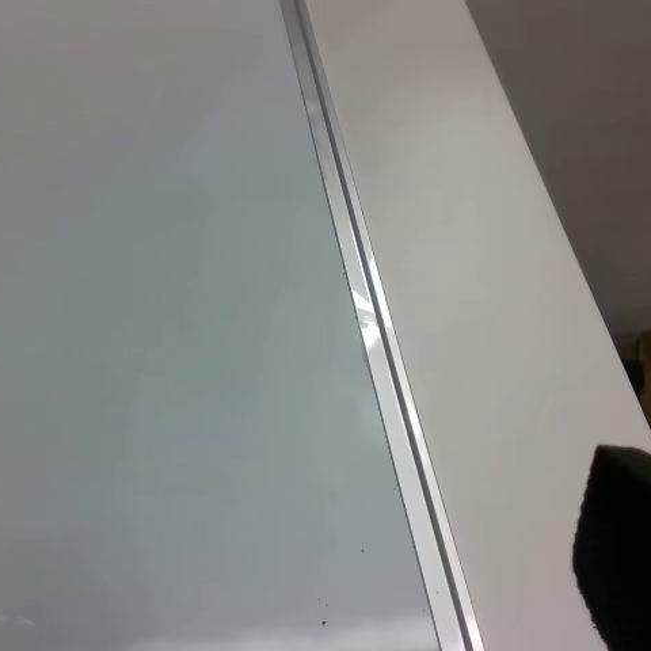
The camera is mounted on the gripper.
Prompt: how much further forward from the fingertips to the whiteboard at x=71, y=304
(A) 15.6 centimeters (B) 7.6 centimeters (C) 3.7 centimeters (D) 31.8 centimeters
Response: (D) 31.8 centimeters

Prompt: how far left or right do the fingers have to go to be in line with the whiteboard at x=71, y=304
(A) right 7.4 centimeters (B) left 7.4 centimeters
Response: (B) left 7.4 centimeters

